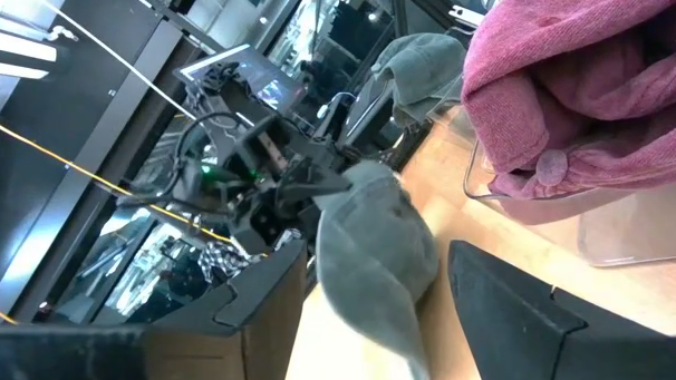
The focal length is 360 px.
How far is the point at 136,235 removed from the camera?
3.641 meters

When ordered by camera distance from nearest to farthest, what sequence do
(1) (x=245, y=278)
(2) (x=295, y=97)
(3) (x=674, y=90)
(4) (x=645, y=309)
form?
1. (1) (x=245, y=278)
2. (3) (x=674, y=90)
3. (4) (x=645, y=309)
4. (2) (x=295, y=97)

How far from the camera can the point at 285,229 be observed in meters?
0.438

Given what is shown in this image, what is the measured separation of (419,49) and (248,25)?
359.1 cm

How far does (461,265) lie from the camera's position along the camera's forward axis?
0.093m

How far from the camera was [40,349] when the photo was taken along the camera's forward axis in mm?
36

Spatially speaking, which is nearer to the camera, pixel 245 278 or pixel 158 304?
pixel 245 278

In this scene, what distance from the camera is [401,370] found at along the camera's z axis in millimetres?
386

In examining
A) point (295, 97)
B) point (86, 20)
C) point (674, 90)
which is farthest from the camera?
point (86, 20)

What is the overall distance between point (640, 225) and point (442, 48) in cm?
32.4

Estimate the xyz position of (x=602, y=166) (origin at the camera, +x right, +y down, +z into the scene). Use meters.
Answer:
(0.109, -0.010, 0.144)

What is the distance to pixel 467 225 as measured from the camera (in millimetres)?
435

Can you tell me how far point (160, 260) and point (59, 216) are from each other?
998 mm

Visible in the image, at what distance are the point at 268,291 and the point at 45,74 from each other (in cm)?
287.5

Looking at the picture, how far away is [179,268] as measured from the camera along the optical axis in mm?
3703

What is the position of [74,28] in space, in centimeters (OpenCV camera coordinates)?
(-241.6, -148.3, 334.2)

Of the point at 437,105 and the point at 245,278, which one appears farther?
the point at 437,105

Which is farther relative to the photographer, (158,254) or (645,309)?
(158,254)

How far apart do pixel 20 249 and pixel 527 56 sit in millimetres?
4585

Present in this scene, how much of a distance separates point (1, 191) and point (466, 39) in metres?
4.345

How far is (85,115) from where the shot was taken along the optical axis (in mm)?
3431

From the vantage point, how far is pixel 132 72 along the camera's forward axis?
3.441 m

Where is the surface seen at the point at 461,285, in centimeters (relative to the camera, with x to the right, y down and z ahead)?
(3.2, 2.5, 9.3)
